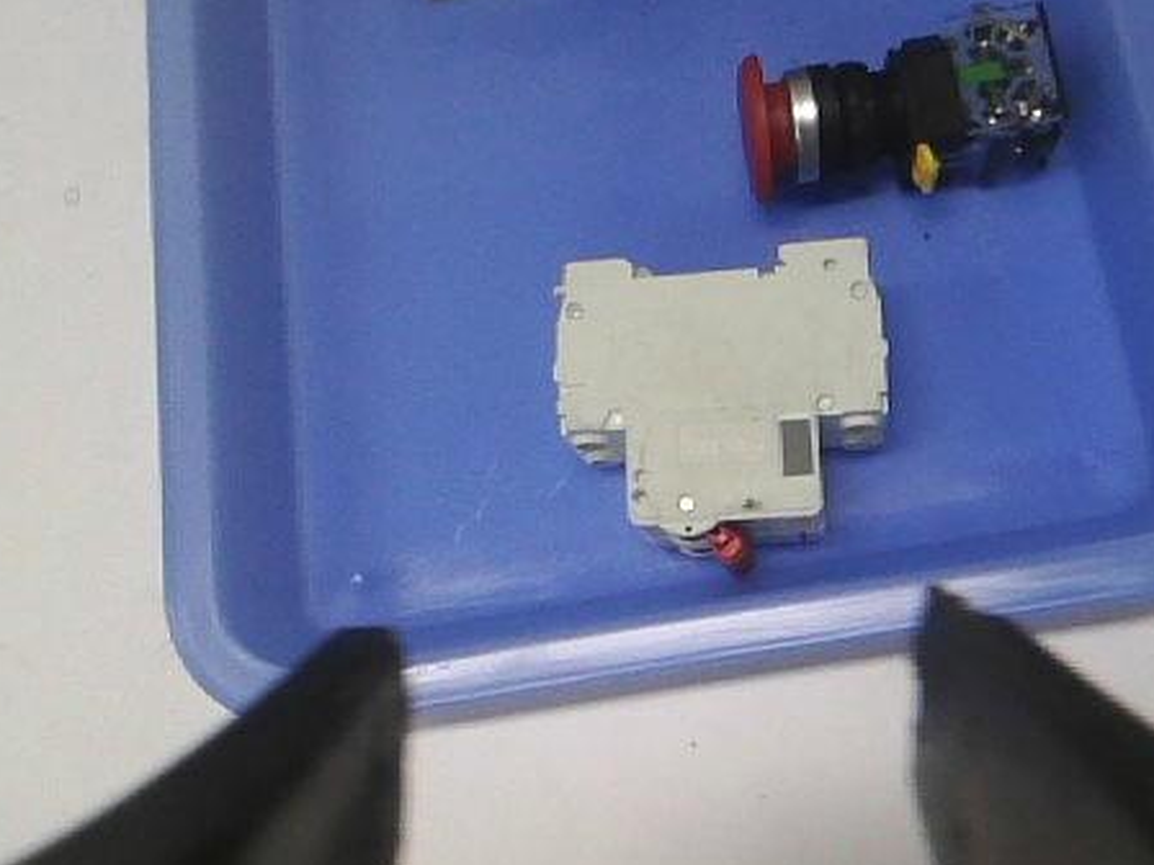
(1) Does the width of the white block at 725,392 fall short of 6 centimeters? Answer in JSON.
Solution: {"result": false}
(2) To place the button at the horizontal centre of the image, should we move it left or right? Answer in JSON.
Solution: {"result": "left"}
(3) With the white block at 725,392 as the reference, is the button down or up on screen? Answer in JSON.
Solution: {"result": "up"}
